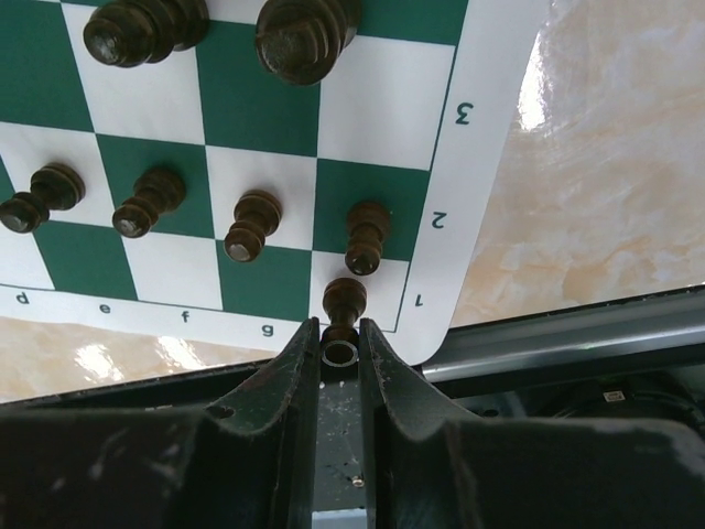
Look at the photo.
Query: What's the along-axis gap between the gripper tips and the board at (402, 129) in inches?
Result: 1.5 inches
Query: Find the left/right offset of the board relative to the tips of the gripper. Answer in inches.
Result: 0.8 inches to the right
